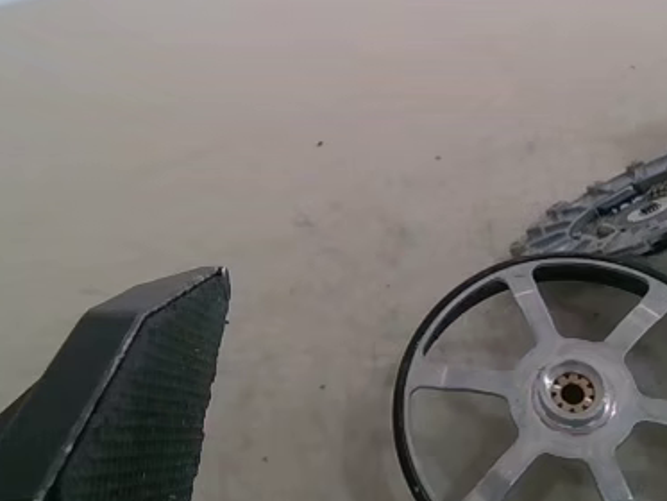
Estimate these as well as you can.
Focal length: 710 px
Input: i need the depth for the rotor located at [576, 430]
In centimeters, please.
Output: Approx. 17 centimeters
Input: As seen in the photo, which lies farther from the camera: the lid located at [666, 190] or the spot at pixel [607, 489]?
Output: The lid located at [666, 190]
Input: Check: the spot at pixel [596, 344] nearer than 43 centimeters to camera? Reply YES or NO.
Output: YES
